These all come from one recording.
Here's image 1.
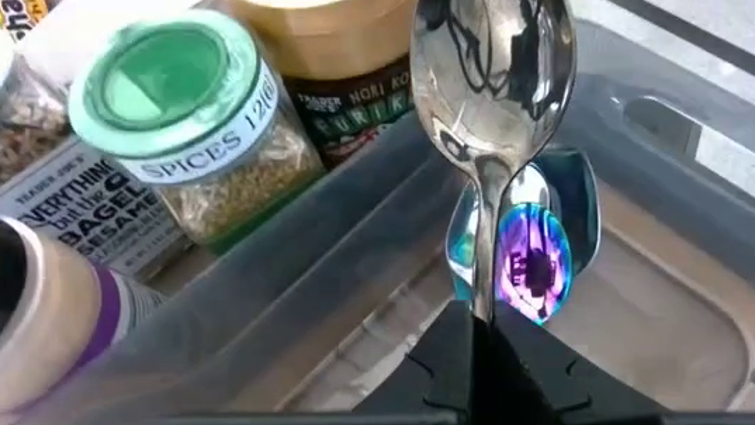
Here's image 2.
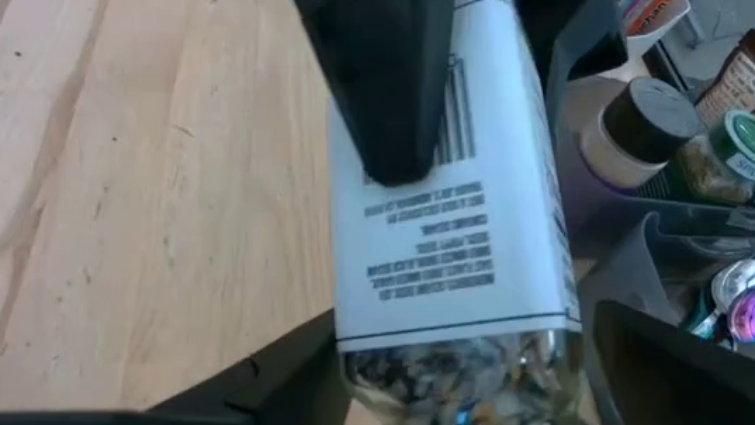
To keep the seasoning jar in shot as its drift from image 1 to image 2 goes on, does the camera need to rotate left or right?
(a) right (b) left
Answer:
(a) right
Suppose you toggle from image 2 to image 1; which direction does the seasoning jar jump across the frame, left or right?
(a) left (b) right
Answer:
(a) left
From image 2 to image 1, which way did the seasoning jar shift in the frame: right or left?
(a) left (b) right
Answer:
(a) left
